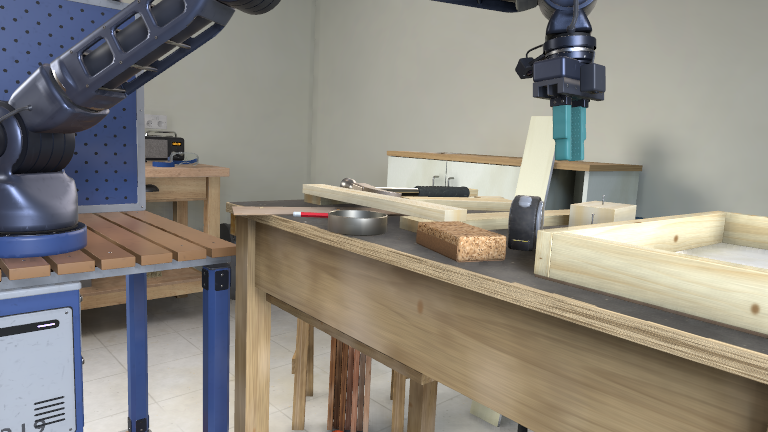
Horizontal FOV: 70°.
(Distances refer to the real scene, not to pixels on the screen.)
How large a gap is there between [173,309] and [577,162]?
246.1 centimetres

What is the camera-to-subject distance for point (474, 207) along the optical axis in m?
1.087

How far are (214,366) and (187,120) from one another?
267.6 cm

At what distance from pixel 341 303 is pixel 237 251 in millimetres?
322

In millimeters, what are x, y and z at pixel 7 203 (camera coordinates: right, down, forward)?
(-667, -22, 969)

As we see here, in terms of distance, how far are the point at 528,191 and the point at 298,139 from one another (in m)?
2.329

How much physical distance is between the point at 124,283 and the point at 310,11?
2319 millimetres

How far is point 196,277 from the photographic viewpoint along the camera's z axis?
3.141 metres

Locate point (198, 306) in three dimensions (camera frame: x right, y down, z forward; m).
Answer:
(-1.153, 0.562, 3.396)

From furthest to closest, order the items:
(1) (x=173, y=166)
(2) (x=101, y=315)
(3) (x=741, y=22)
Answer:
(2) (x=101, y=315)
(1) (x=173, y=166)
(3) (x=741, y=22)

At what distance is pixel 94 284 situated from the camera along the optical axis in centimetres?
290.5

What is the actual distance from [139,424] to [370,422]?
33.11 inches

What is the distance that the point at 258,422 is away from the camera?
1.058 metres

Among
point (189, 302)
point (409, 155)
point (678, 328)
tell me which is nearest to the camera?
point (678, 328)

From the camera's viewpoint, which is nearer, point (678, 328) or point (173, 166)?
point (678, 328)

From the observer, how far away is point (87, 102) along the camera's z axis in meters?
0.950

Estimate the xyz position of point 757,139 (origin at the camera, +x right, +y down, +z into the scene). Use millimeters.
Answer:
(1380, -283, 2019)

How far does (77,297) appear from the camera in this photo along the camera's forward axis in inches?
39.70

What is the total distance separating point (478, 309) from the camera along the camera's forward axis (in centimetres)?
59.1

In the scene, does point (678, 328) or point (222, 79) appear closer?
point (678, 328)

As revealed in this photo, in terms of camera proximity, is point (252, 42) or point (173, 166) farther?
point (252, 42)

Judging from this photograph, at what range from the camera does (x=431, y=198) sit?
109.8cm

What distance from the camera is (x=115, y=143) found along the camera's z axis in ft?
5.046
